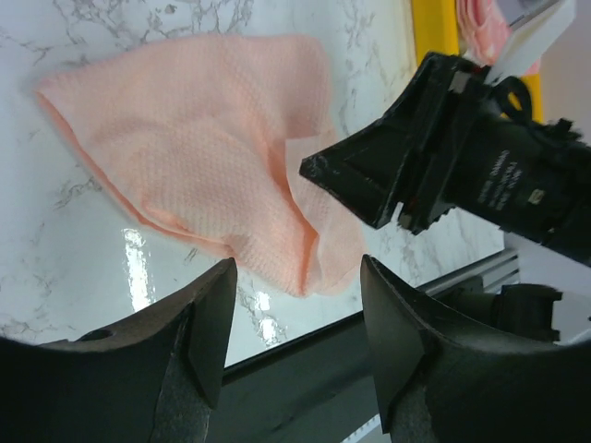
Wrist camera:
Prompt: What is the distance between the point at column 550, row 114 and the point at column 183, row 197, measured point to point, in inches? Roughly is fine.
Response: It's about 29 inches.

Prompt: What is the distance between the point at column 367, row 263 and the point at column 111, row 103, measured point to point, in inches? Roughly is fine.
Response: It's about 8 inches.

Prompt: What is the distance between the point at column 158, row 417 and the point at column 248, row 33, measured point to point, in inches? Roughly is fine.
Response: It's about 13 inches.

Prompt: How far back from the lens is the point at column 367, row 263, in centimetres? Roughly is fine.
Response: Approximately 14 centimetres.

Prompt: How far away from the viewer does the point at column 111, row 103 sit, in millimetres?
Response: 231 millimetres or so.

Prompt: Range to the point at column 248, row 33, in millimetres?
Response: 320 millimetres, roughly.

